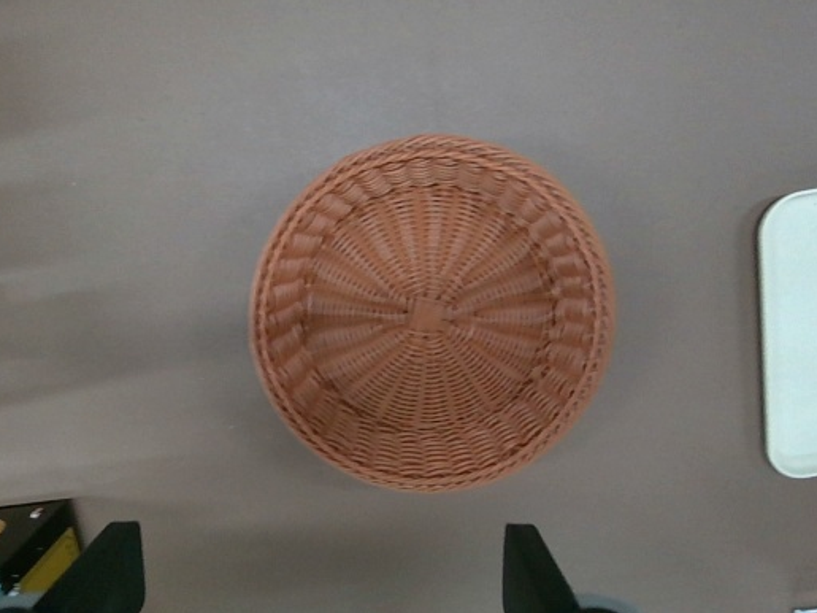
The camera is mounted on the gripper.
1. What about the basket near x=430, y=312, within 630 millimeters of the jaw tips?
yes
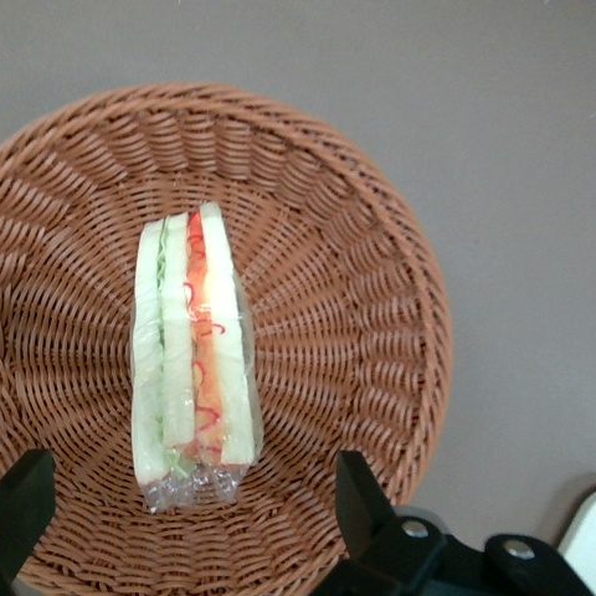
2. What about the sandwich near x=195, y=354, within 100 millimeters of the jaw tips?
yes
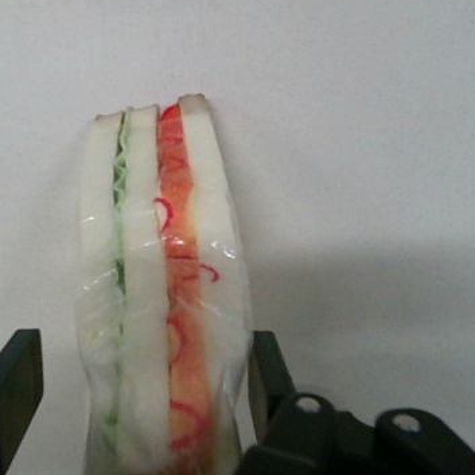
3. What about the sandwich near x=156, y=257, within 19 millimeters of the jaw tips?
no
